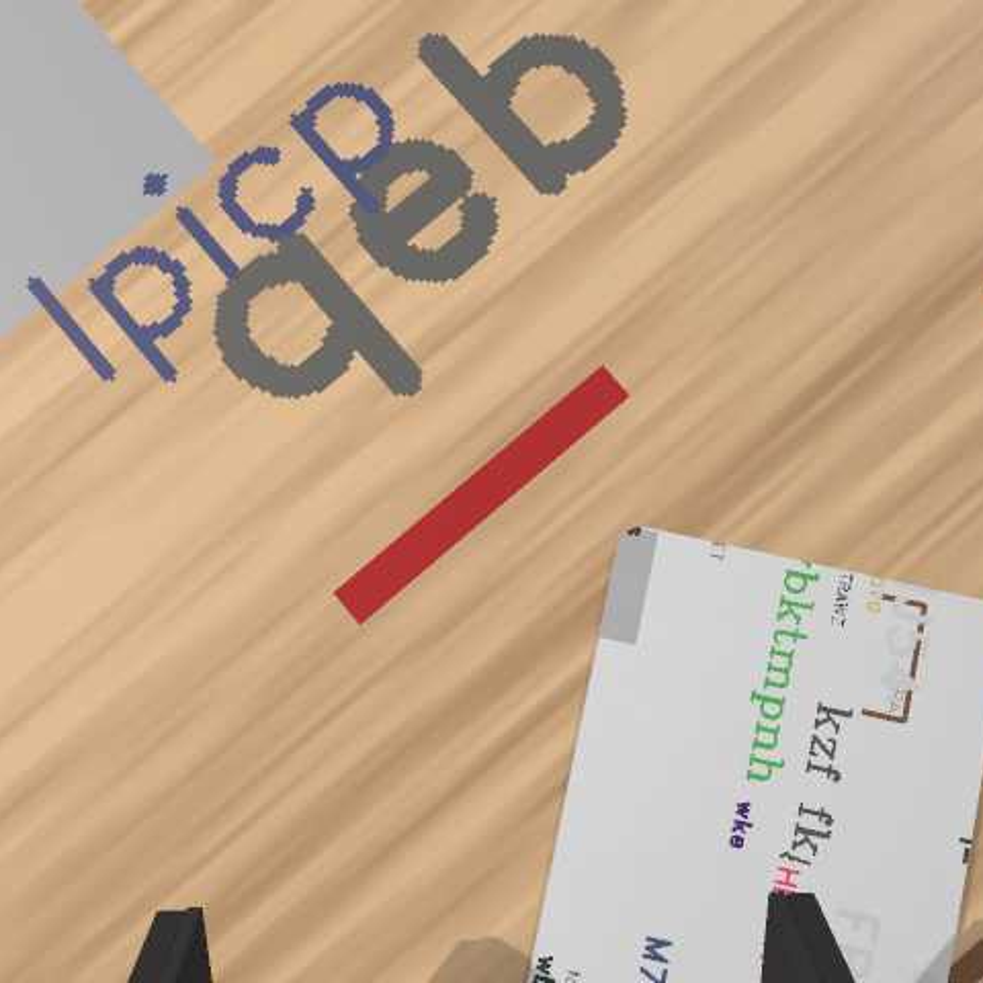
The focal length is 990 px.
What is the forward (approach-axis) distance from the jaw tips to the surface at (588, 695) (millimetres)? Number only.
27
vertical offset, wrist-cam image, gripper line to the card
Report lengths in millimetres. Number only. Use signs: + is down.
-11
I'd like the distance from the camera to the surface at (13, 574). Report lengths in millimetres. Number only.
140
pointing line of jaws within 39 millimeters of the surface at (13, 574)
No.
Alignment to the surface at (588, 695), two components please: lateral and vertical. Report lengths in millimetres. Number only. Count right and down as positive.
14, -20
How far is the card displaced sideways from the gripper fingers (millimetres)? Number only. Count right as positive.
38
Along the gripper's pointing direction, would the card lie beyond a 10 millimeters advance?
Yes.
